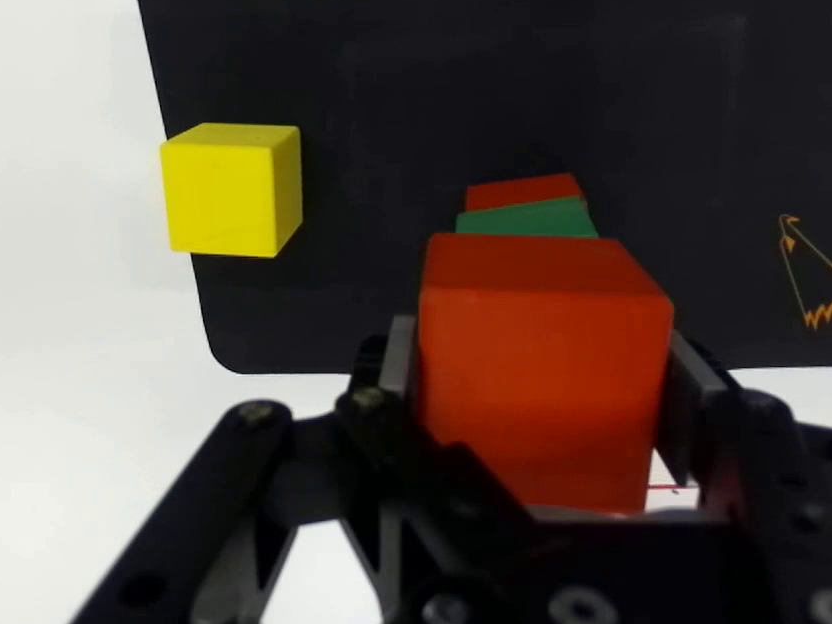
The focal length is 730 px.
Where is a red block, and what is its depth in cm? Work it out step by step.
Location: (545, 354)
Edges: (419, 357), (662, 383)
Span in pixels = √((662 − 419)² + (383 − 357)²) = 244 px
Physical span ≈ 5.0 cm
Distance from the camera = focal length × physical span / span in pixels = 730 × 5.0 / 244 = 15.0 cm
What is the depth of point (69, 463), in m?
0.444
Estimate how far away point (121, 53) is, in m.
0.345
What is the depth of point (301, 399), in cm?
40.8
